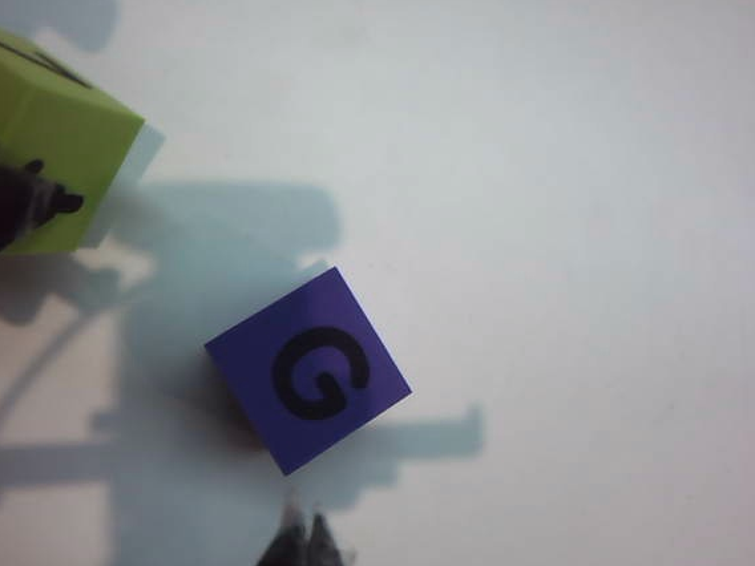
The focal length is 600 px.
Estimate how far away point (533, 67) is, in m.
0.27
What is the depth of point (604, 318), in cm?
27.5
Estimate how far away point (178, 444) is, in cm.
23.7
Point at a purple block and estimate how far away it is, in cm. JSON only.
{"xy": [309, 371], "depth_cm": 19.8}
